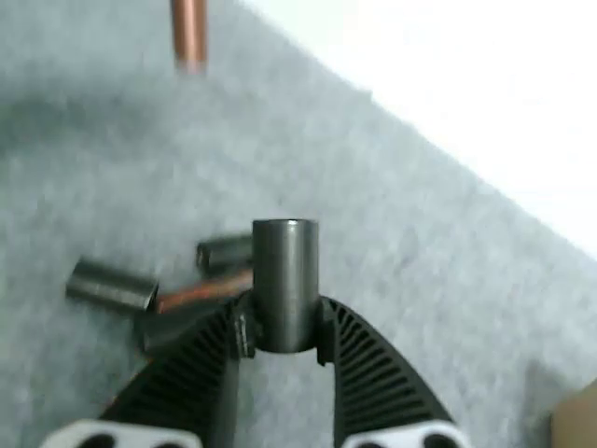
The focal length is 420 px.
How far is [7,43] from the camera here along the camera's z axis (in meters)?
0.272

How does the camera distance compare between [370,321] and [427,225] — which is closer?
[370,321]

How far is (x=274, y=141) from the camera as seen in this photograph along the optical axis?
1.036ft

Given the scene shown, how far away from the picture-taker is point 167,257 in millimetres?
206

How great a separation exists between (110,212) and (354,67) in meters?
0.337

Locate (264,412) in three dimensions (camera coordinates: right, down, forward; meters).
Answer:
(-0.019, 0.077, 0.173)

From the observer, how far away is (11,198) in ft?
0.642

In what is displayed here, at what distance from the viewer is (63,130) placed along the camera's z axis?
0.782 feet

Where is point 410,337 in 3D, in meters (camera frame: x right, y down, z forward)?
(0.056, 0.062, 0.233)

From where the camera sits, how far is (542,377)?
0.826 ft

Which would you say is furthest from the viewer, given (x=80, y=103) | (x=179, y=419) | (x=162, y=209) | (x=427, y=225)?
(x=427, y=225)

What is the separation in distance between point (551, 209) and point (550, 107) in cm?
9.4

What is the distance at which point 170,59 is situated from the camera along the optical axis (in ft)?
1.110

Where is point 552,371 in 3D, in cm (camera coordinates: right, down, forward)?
(14.9, 9.0, 25.9)

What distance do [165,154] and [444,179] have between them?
24.3cm

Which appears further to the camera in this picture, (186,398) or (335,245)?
(335,245)

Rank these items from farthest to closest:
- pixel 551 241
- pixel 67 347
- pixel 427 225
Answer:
pixel 551 241 → pixel 427 225 → pixel 67 347

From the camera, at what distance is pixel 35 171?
0.211 meters

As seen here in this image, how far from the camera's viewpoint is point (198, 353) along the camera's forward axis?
0.093 meters

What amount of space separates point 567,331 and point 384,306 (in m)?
0.148

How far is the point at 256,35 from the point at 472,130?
241mm

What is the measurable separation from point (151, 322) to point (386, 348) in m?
0.112

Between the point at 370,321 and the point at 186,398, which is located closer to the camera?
the point at 186,398
